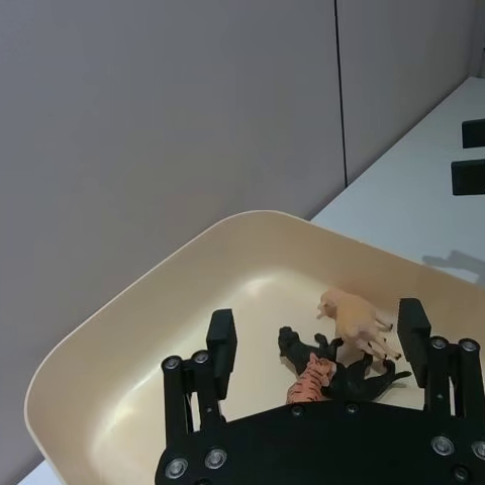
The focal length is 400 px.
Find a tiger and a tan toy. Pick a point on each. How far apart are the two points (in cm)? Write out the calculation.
Tiger: pixel (319, 371), depth: about 28.5 cm
Tan toy: pixel (355, 317), depth: about 30.3 cm
Difference across the image: about 4.5 cm
Depth difference = 30.3 - 28.5 = 1.8 cm
Distance = sqrt(difference across the image^2 + depth difference^2) = sqrt(4.5^2 + 1.8^2) = 4.8 cm
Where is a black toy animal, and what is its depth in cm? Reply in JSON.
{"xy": [349, 386], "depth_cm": 29.4}
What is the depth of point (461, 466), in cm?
10.6
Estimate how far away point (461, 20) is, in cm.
67.9
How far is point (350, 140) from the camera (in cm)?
51.2
